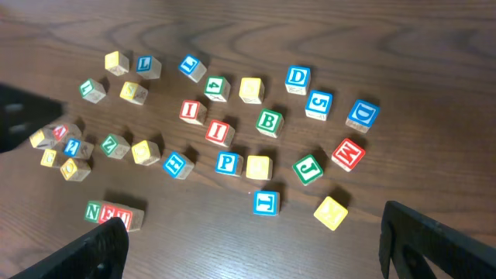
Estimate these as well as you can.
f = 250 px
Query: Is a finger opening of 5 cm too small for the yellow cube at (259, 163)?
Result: no
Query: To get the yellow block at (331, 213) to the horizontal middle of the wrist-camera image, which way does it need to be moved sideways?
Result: left
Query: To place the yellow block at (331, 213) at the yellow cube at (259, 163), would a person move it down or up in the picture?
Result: up
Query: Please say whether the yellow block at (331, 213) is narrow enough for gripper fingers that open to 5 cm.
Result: yes
